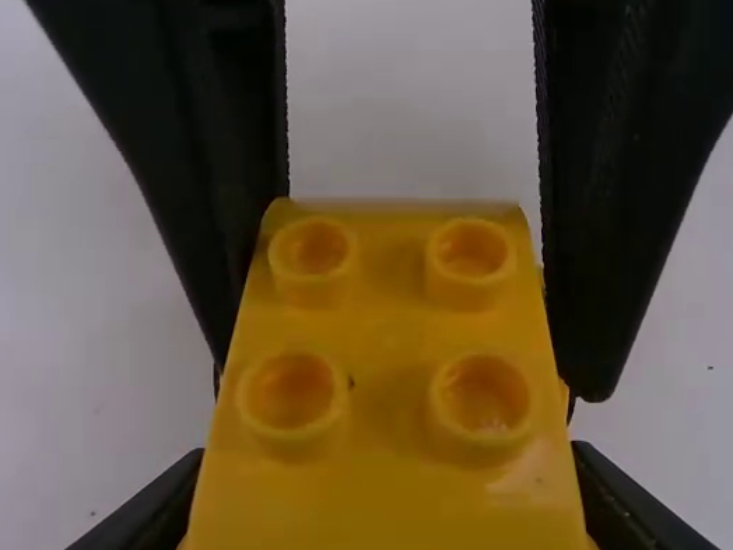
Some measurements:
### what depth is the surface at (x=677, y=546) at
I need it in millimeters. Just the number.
57

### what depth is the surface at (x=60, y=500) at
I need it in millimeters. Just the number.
101

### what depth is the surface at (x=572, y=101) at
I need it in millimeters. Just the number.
79

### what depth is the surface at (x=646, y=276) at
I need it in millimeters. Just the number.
64

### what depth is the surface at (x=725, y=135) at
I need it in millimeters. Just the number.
170

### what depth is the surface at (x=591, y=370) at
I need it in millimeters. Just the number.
73

